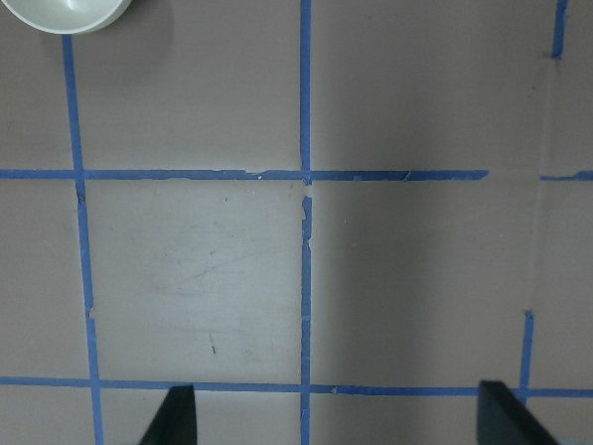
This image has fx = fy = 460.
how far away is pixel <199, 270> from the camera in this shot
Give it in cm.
about 49.7 cm
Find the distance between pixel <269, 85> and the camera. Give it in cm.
about 46.2 cm
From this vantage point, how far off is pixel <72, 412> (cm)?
about 53.1 cm
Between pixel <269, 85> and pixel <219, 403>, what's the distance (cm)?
about 35.3 cm
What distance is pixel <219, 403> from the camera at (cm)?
about 52.1 cm
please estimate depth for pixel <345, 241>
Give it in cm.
about 48.5 cm
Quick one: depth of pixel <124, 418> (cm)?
about 52.9 cm
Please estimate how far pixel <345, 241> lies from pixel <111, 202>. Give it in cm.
about 25.0 cm
